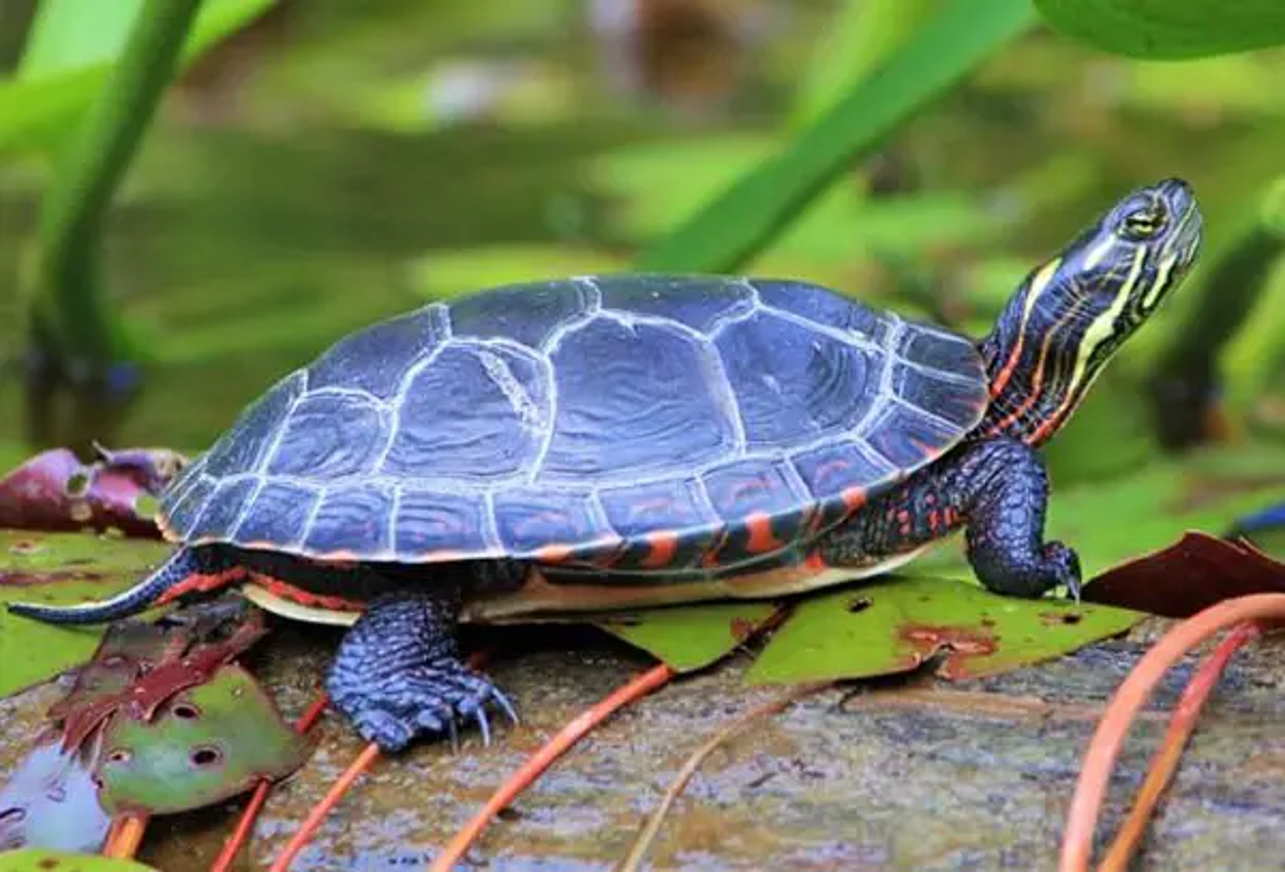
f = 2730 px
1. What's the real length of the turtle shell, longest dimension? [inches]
5.3 in
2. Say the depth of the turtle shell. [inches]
17.5 in
